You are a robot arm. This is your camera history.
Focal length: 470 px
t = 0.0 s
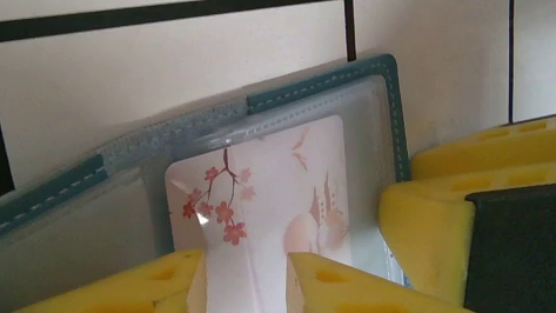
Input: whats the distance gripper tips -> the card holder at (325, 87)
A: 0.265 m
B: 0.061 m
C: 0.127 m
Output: B
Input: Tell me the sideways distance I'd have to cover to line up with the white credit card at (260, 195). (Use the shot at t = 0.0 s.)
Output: right 0.004 m
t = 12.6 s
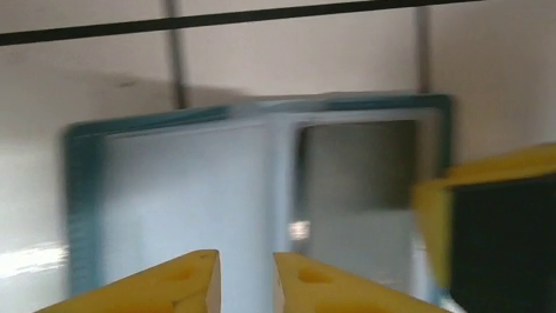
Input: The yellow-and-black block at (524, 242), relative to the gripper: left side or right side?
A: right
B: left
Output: A
